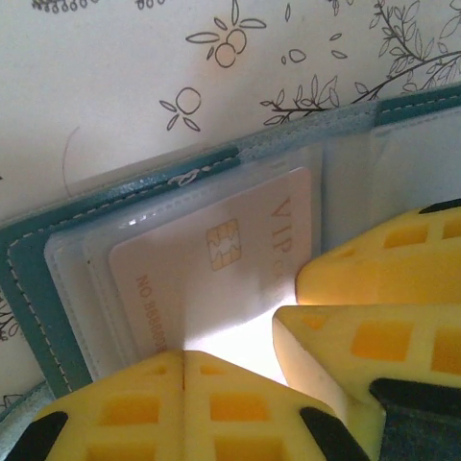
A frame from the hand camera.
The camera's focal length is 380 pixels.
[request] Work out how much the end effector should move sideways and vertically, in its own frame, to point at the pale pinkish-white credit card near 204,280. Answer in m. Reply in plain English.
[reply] Aligning the claw with the pale pinkish-white credit card near 204,280 in the gripper's frame takes 0.005 m to the right and 0.022 m up.
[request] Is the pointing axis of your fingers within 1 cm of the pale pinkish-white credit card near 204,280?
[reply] No.
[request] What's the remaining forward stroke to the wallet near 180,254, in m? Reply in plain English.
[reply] The wallet near 180,254 lies ahead of the gripper tips, along the gripper axis, by 0.005 m.
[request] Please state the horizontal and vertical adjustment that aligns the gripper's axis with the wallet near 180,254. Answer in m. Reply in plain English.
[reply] Aligning the claw with the wallet near 180,254 in the end effector's frame takes 0.001 m to the left and 0.030 m up.
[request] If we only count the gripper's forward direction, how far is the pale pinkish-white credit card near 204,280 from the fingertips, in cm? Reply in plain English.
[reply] The axial distance from the jaws to the pale pinkish-white credit card near 204,280 is 0.7 cm.
